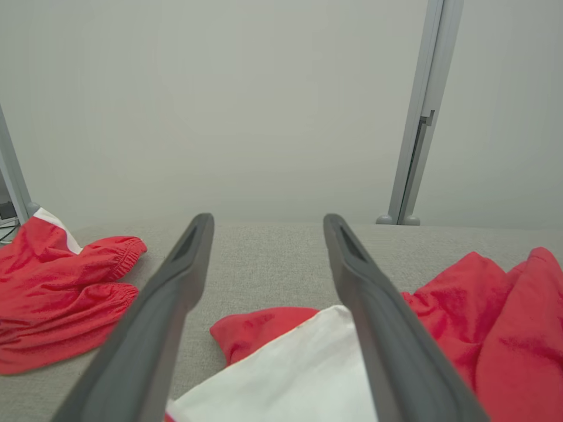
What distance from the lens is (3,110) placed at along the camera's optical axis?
0.647 meters

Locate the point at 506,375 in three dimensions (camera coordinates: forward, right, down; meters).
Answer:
(0.187, 0.149, 0.109)

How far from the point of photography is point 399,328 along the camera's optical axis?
0.065m

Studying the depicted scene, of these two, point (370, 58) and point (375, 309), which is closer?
point (375, 309)

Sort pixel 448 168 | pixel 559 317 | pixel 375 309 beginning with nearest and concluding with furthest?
1. pixel 375 309
2. pixel 559 317
3. pixel 448 168

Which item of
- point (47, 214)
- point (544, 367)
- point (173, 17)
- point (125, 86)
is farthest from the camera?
point (125, 86)

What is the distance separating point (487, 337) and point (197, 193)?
2.123 ft

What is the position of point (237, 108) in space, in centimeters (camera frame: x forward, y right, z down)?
(62.9, -9.8, -22.8)

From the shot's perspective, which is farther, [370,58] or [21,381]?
[370,58]

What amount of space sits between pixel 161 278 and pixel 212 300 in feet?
0.718

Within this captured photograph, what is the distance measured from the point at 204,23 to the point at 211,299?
1.800ft

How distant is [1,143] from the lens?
69.3 cm

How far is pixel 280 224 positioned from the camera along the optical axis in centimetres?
44.4

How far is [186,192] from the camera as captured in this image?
2.383 feet

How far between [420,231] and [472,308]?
193mm

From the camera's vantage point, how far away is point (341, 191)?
70.7 centimetres

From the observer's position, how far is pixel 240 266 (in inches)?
12.97

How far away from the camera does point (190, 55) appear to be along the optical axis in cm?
58.6

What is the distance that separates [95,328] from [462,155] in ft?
2.449

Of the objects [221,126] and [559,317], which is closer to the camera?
[559,317]

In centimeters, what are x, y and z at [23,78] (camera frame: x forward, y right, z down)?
(61.3, -58.8, -30.3)

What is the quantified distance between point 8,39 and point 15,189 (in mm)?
384

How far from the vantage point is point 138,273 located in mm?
320
